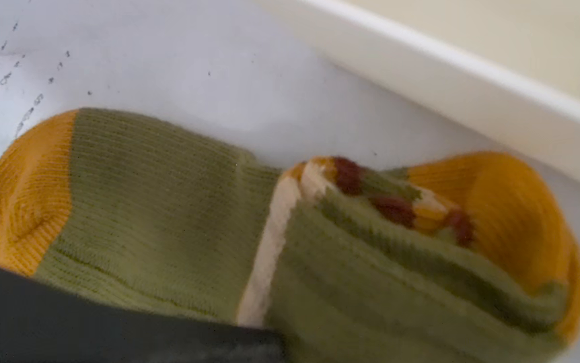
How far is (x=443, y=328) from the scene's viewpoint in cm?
7.9

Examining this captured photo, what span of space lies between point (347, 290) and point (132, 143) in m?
0.091

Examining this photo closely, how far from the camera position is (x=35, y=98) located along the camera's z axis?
173 mm

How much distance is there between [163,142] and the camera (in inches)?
5.63

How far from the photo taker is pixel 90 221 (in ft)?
0.481

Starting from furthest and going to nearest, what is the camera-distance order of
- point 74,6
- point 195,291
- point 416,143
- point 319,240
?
point 74,6, point 195,291, point 416,143, point 319,240

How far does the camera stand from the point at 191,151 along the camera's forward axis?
0.140 metres

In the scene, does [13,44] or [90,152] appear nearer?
[90,152]

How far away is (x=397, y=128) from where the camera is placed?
0.120 metres

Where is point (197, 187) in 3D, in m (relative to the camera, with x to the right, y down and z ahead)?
(-0.027, 0.001, 0.138)

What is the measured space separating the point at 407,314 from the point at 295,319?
2.1cm

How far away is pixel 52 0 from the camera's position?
170 mm

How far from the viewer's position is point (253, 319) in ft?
0.306

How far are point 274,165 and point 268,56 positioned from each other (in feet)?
0.100

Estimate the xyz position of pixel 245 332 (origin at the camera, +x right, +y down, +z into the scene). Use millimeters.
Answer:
(-7, 24, 81)

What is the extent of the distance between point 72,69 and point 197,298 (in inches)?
3.55

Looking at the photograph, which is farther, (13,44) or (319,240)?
(13,44)

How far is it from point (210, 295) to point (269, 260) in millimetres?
52

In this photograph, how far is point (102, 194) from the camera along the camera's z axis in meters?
0.146

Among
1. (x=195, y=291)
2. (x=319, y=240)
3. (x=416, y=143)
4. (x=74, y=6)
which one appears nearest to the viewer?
(x=319, y=240)

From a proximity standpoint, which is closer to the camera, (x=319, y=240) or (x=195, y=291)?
(x=319, y=240)

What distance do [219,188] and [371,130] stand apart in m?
0.048

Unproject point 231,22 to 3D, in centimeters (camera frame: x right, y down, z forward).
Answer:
(-1.8, -4.6, 14.0)
